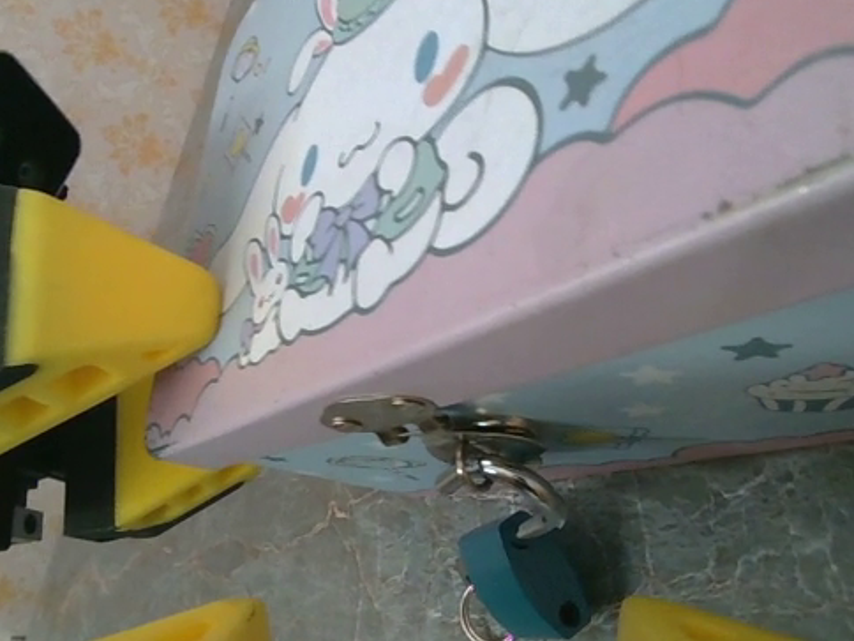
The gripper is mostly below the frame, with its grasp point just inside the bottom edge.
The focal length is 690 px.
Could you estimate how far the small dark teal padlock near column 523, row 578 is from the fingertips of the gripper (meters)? Around 0.038 metres.
